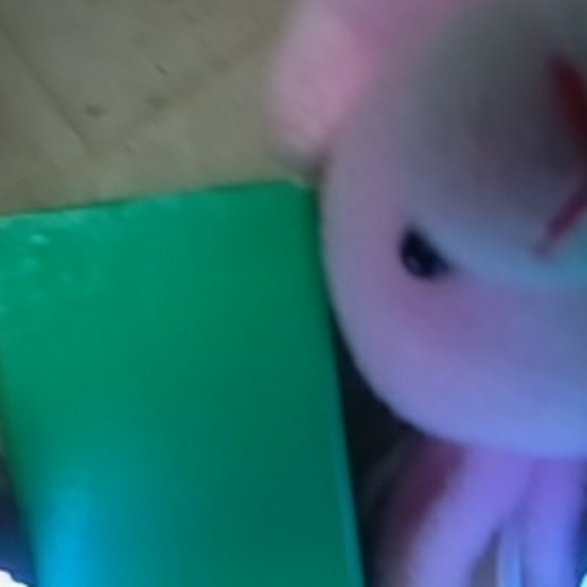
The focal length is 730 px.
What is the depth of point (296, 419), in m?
0.07
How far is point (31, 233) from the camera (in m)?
0.07
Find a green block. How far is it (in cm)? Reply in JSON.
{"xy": [178, 480], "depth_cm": 7.3}
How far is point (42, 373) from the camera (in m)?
0.07
